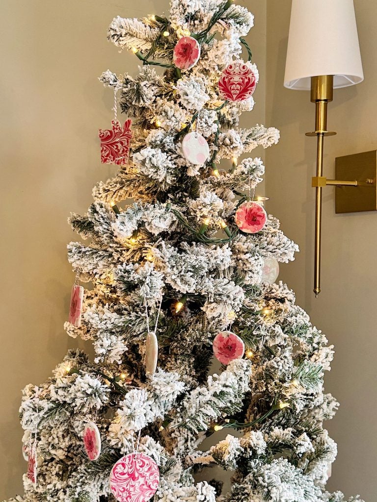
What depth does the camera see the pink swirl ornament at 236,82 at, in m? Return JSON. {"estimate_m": 1.329}
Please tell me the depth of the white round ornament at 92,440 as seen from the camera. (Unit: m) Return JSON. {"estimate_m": 1.257}
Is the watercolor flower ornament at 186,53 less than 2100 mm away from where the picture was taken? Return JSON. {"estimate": true}
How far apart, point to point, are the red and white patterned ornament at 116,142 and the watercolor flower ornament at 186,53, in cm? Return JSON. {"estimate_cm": 21.0}
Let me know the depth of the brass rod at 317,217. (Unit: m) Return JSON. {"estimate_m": 1.622}
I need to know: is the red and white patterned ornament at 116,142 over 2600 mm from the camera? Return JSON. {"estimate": false}
